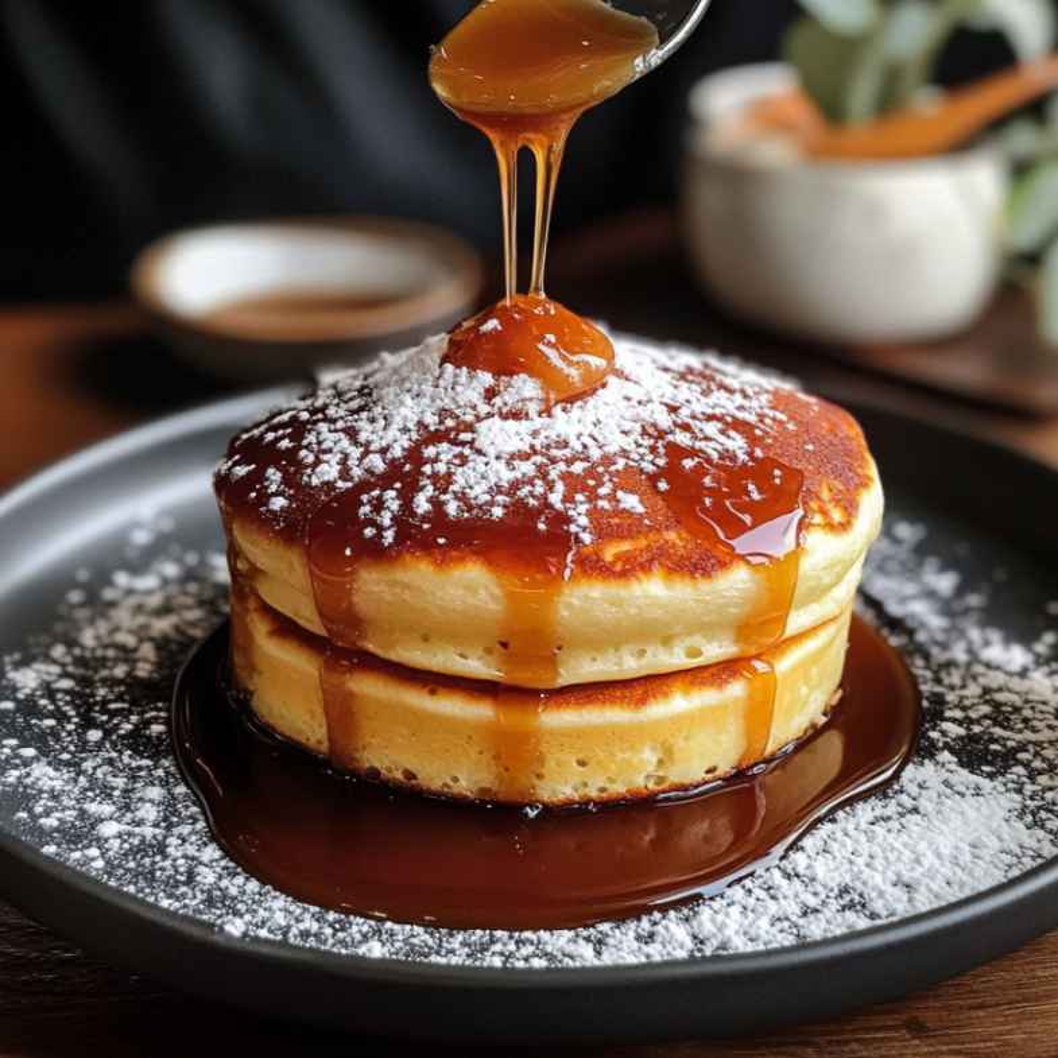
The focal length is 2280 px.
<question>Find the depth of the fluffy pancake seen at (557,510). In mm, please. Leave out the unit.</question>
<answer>373</answer>
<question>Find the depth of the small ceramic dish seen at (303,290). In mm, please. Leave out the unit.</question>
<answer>641</answer>
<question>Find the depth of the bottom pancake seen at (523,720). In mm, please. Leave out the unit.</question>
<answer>379</answer>
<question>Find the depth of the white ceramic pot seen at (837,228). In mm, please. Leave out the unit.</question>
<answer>604</answer>
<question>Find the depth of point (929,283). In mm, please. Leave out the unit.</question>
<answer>614</answer>
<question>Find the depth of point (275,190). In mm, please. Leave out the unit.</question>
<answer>760</answer>
